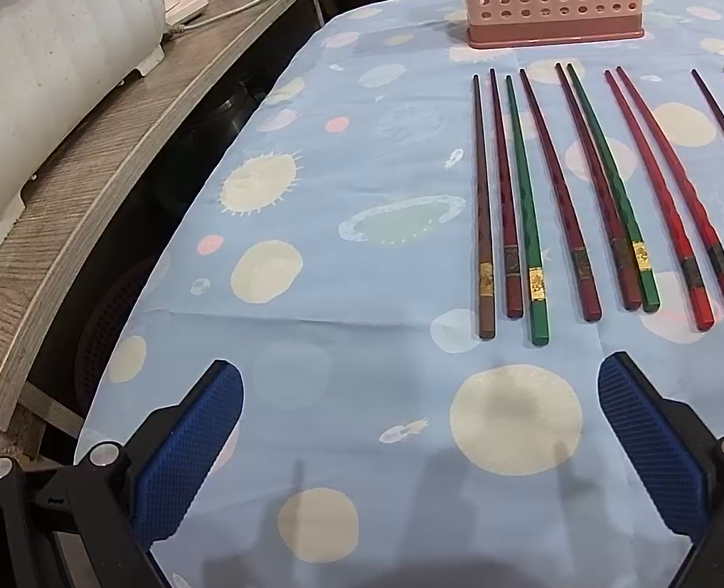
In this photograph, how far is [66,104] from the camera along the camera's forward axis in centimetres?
28.9

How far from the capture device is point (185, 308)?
261 millimetres

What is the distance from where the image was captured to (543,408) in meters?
0.168

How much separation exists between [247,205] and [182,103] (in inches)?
4.52

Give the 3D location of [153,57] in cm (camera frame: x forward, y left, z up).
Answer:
(40.1, 24.5, 25.3)

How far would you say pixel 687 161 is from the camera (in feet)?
0.701

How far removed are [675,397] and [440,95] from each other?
0.924 feet

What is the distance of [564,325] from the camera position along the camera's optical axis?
7.33 inches

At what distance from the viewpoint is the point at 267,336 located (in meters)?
0.231

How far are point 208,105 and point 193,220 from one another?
357 mm

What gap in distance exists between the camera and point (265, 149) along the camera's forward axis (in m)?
0.343

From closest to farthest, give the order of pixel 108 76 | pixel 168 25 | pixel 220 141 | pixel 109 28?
pixel 109 28
pixel 108 76
pixel 168 25
pixel 220 141

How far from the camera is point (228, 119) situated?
591 mm

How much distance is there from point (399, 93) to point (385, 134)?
2.43 inches

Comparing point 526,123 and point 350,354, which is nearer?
point 350,354

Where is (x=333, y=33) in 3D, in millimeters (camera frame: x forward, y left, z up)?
(491, 46, 330)

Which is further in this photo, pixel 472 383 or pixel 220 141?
pixel 220 141

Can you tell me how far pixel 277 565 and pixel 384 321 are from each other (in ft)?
0.421

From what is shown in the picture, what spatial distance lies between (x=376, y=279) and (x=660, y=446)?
0.174 metres

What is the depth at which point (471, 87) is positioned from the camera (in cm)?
32.2

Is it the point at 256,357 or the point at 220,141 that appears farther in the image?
the point at 220,141

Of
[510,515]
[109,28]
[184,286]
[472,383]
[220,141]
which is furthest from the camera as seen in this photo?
[220,141]

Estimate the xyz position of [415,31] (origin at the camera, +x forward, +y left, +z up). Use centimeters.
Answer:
(41.9, -5.4, 28.9)
